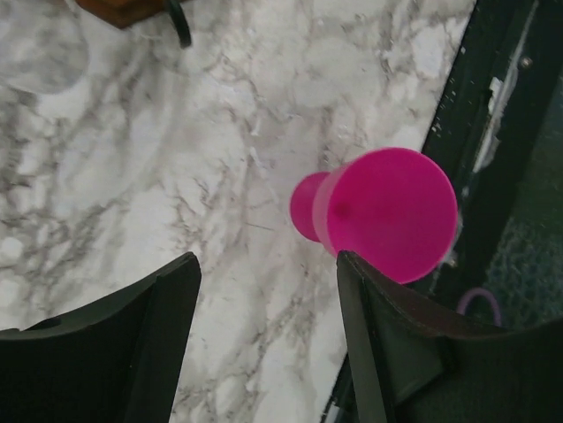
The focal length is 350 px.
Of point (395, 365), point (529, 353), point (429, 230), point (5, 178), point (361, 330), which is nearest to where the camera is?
point (529, 353)

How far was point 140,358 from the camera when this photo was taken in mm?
87

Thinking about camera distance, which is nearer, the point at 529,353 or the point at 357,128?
the point at 529,353

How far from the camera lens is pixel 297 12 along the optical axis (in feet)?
1.167

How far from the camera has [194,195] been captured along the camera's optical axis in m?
0.352

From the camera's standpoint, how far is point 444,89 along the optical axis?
1.252 ft

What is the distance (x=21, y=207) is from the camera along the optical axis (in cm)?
33.2

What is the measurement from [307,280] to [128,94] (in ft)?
0.854

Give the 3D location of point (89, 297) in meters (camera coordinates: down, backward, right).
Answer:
(0.086, -0.344, -0.192)

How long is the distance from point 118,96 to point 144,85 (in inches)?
1.07

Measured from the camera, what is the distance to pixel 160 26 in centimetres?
34.0

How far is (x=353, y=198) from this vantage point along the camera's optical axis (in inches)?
8.18

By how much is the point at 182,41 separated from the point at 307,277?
252mm

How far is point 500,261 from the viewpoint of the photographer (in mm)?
397

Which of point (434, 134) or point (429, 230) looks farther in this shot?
point (434, 134)

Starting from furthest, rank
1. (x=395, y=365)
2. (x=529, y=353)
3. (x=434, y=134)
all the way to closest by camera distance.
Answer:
(x=434, y=134) → (x=395, y=365) → (x=529, y=353)

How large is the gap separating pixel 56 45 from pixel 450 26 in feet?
1.327

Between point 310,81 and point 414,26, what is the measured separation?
0.131m

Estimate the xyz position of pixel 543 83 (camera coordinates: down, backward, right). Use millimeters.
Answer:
(-146, -391, 300)

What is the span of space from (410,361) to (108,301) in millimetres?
77

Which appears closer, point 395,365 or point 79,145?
point 395,365

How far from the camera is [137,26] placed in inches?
13.28

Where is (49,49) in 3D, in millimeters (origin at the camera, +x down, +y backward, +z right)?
(-153, -329, -219)
